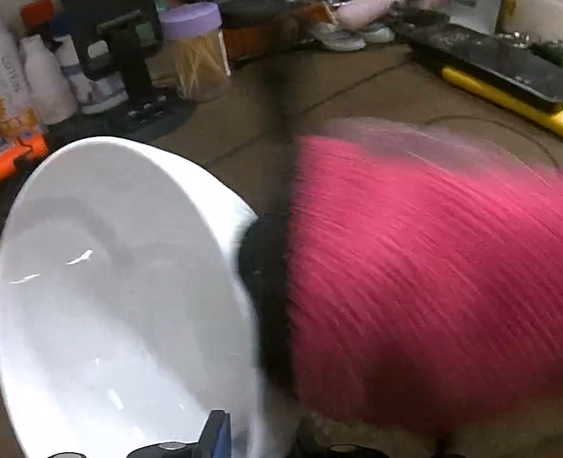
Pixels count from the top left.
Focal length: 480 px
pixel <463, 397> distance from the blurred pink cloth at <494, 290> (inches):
0.7
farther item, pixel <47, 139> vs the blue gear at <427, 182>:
Not in the image
